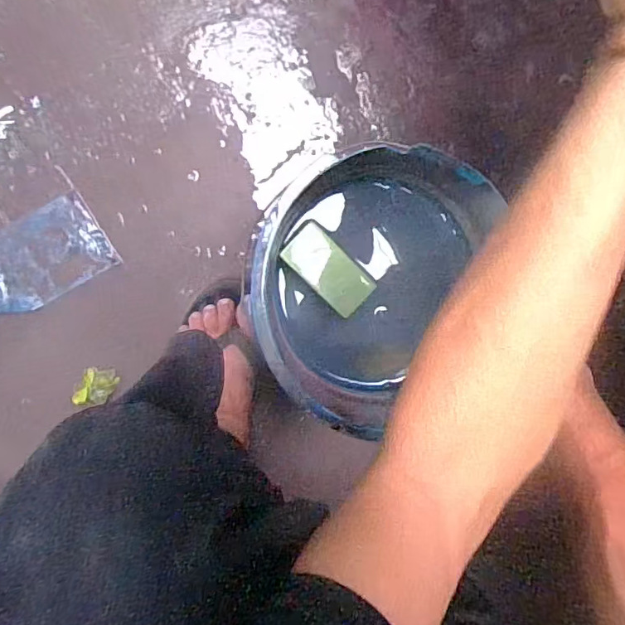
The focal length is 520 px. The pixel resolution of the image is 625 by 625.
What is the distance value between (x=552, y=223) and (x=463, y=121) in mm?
489

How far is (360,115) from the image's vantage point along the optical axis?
2.122 ft

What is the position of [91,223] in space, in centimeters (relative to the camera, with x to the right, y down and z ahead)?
(-26.7, -10.8, 63.1)

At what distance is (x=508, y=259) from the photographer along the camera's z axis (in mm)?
247

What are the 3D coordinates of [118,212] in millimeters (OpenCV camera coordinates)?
(-234, -121, 630)

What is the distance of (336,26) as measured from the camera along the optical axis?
2.071 ft

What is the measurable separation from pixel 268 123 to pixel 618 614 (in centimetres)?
57.3

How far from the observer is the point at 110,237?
634mm

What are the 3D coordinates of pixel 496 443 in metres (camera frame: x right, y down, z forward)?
(0.093, 0.065, 0.259)

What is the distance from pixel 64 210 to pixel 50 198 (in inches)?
0.80

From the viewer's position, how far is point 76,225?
24.74 inches

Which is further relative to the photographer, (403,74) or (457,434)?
(403,74)

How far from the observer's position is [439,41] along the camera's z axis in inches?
25.69

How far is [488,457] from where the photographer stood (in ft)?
0.855

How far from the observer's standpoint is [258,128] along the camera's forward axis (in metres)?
0.631

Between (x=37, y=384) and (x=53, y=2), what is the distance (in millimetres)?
449

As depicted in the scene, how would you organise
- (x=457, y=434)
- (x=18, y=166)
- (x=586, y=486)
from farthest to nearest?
(x=18, y=166) > (x=586, y=486) > (x=457, y=434)

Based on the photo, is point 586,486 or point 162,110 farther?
point 162,110

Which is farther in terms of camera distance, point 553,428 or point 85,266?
point 85,266

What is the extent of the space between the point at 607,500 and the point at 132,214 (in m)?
0.563

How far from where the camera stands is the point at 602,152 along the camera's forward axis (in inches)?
8.67

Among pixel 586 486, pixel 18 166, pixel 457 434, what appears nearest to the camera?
pixel 457 434

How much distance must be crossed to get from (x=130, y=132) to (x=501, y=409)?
539mm
